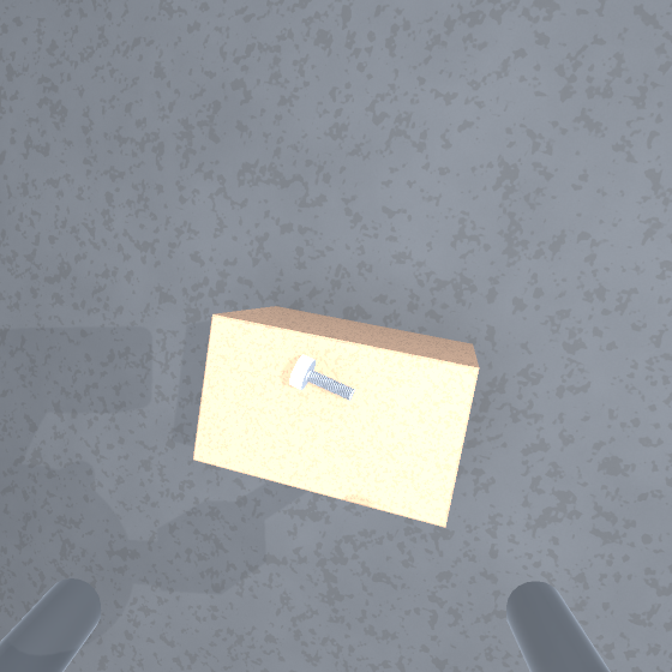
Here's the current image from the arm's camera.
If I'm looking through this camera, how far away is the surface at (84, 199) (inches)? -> 11.4 inches
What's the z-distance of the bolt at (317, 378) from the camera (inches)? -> 7.2 inches
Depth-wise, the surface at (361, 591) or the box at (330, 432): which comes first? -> the box at (330, 432)
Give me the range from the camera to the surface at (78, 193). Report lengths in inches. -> 11.4 inches
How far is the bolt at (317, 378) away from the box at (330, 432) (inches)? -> 0.9 inches
